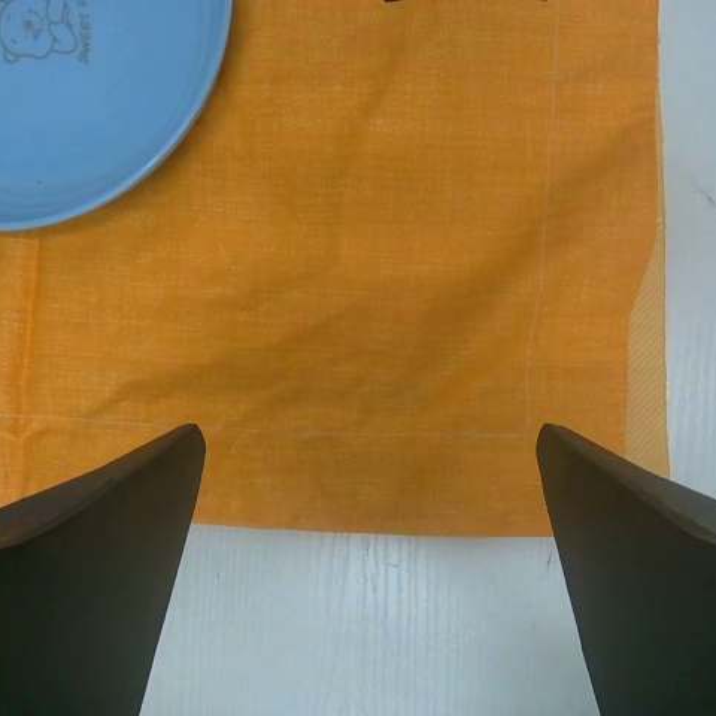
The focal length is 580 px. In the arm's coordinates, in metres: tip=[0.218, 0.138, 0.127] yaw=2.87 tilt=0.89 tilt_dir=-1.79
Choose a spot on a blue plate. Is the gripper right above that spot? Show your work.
Blue plate: pixel (35, 108)
Spot straight below the gripper: (382, 406)
Error right in the picture: about -0.161 m
Error up in the picture: about 0.139 m
Picture right, in the arm's axes = (cos(yaw), sin(yaw)) = (cos(2.87), sin(2.87)) = (-0.963, 0.268)
Picture up, in the arm's axes = (-sin(yaw), cos(yaw)) = (-0.268, -0.963)
Move = error right * picture right + error up * picture up = -0.161 * (-0.963, 0.268) + 0.139 * (-0.268, -0.963) = (0.118, -0.177) m
New position = tip + move = (0.218, 0.138) + (0.118, -0.177) = (0.336, -0.039) m
Length of the move = sqrt(0.118^2 + (-0.177)^2) = 0.213 m
Lined up (within 0.02 m)? 0.213 >= 0.02, so no
